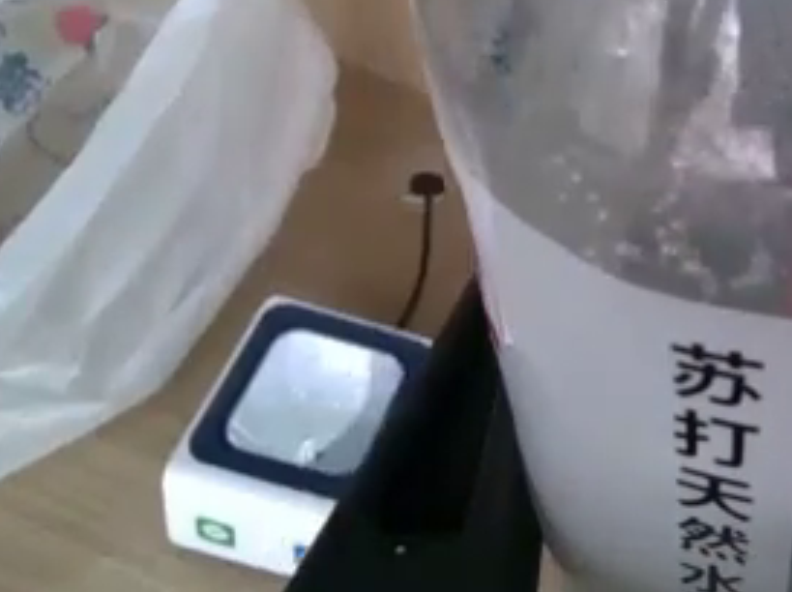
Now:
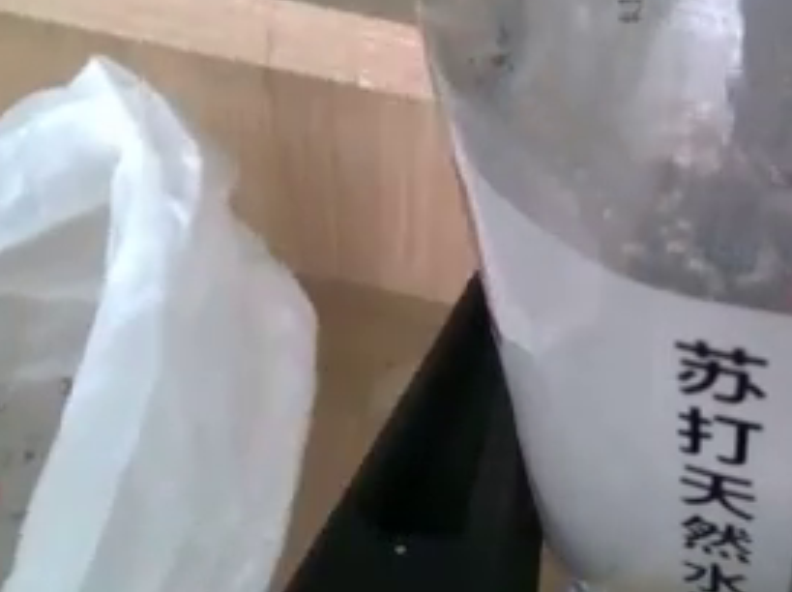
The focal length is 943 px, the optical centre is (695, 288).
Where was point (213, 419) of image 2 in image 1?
[247, 131]
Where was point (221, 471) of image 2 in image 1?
[248, 173]
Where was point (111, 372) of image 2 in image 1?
[171, 63]
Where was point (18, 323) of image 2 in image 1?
[132, 46]
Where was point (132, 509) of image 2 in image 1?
[169, 164]
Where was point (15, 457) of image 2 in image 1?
hidden
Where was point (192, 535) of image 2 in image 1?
[215, 207]
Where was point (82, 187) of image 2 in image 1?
out of view
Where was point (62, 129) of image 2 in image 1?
out of view
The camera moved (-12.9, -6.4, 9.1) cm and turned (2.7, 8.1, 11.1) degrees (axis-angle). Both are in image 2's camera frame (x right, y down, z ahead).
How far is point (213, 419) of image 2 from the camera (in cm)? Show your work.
Match in image 1: (247, 131)
Lens distortion: small
With the camera's turn undone = (247, 131) rotated by (-2.7, -8.1, -11.1) degrees = (54, 274)
Shift in x = 54 - 213 = -159 px
Pixels from centre = 54 - 695 = -641 px
Depth = (focal length * move right - pixels from centre * move ahead) / shift = (943 * (-12.9) - (-641) * 9.1) / (-159) = (-12164.7 - (-5833.1)) / (-159) = -6331.6 / (-159) = 39.8 cm
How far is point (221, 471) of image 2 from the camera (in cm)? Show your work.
Match in image 1: (248, 173)
Lens distortion: small
With the camera's turn undone = (248, 173) rotated by (-2.7, -8.1, -11.1) degrees = (63, 319)
Shift in x = 63 - 221 = -158 px
Pixels from centre = 63 - 695 = -632 px
Depth = (focal length * move right - pixels from centre * move ahead) / shift = (943 * (-12.9) - (-632) * 9.1) / (-158) = (-12164.7 - (-5751.2)) / (-158) = -6413.5 / (-158) = 40.6 cm
